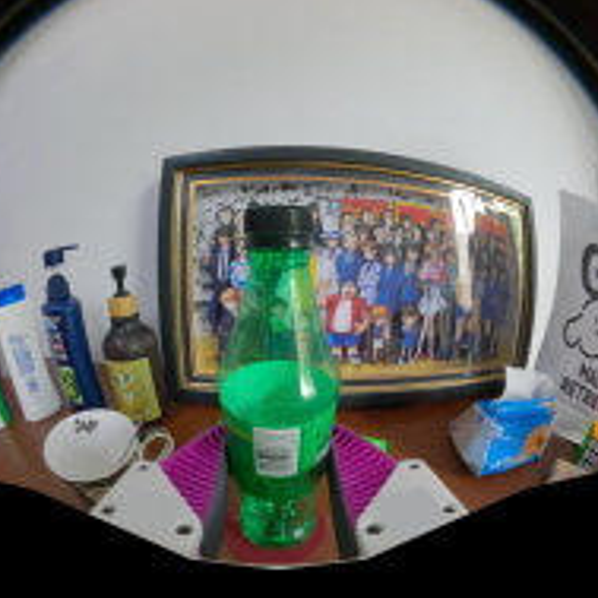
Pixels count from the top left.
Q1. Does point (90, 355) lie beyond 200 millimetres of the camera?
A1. yes

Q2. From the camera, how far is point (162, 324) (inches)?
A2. 13.4 inches

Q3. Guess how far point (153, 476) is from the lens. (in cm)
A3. 8.0 centimetres

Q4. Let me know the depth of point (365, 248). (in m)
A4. 0.358 metres

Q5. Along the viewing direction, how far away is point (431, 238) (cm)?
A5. 36.0 centimetres

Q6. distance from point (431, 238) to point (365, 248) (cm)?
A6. 10.5 centimetres

